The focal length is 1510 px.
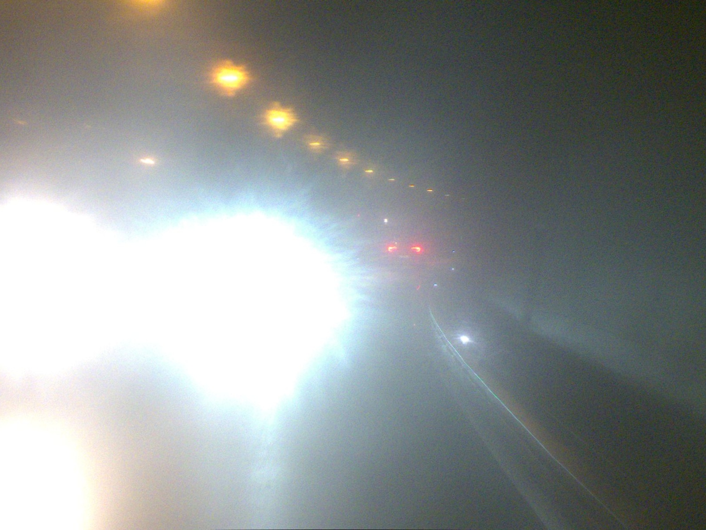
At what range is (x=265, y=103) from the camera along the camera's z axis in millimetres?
37012

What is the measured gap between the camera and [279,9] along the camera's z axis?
23.1m

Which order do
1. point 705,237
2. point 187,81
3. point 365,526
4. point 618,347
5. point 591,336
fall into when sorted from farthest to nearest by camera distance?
point 187,81 → point 591,336 → point 618,347 → point 705,237 → point 365,526

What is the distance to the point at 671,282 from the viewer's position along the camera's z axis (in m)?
13.6

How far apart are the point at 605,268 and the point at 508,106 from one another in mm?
11228

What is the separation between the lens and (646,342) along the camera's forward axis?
567 inches

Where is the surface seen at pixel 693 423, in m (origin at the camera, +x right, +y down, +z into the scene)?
(2.62, 1.21, 11.66)

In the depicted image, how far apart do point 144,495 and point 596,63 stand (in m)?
9.62

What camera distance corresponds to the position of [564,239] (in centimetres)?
2197

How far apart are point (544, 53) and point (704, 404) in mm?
9785

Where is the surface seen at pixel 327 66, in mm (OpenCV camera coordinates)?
(-519, -3992, 30573)

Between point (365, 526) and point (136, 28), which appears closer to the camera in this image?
point (365, 526)

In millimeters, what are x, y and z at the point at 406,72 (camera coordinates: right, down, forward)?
(1133, -4020, 31865)

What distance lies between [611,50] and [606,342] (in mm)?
3191

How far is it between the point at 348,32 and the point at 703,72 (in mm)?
13639

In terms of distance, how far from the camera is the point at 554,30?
1958 cm

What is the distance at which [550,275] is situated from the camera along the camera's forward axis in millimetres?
24174

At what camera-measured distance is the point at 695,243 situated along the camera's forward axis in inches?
498

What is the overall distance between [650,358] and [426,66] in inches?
676

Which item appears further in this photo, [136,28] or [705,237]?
[136,28]

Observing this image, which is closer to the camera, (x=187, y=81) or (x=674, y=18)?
(x=674, y=18)

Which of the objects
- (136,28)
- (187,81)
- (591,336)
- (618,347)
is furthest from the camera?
(187,81)

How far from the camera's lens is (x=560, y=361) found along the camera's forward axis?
18.1 m
